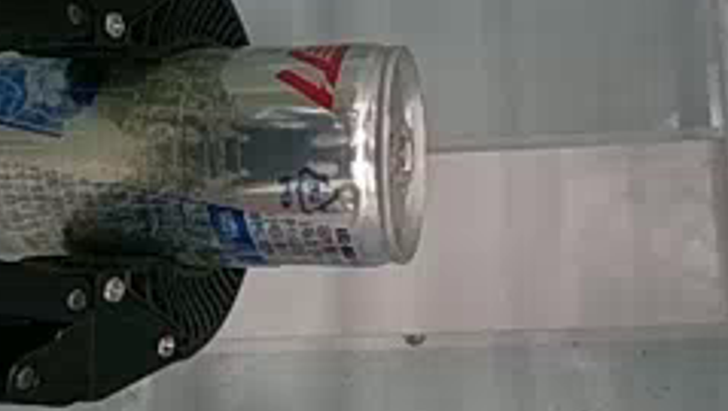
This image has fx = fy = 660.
Which has the lower depth value, pixel (x=89, y=153) or pixel (x=181, y=372)? Pixel (x=89, y=153).
How far is the silver can at (x=315, y=156) away from pixel (x=92, y=123) in centimeters? 5.0cm.
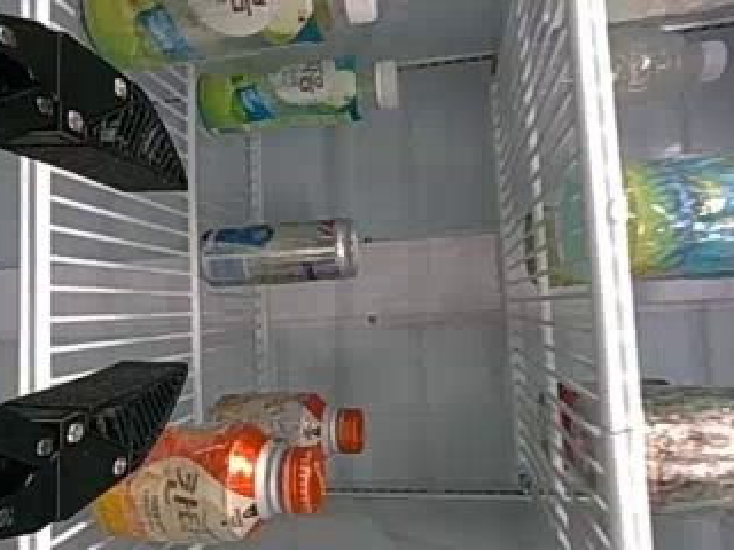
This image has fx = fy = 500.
Which has the lower depth value, pixel (x=602, y=269) or pixel (x=358, y=413)? Pixel (x=602, y=269).
How far is the silver-blue can at (x=280, y=253) away from pixel (x=606, y=448) in centimeters? 28.2cm.
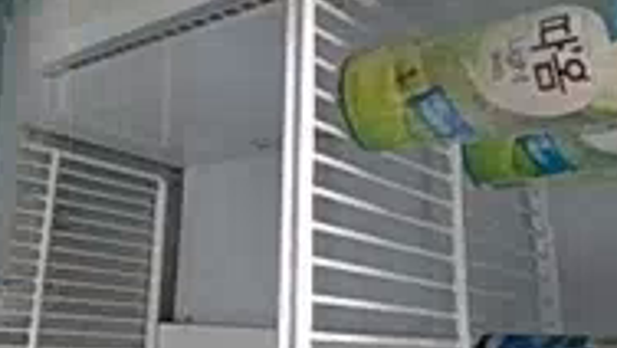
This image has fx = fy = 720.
Which has the lower depth value, pixel (x=402, y=93) or pixel (x=149, y=155)? Pixel (x=402, y=93).
How far is pixel (x=513, y=57) away from pixel (x=106, y=336) in centimeters? 60.9cm.
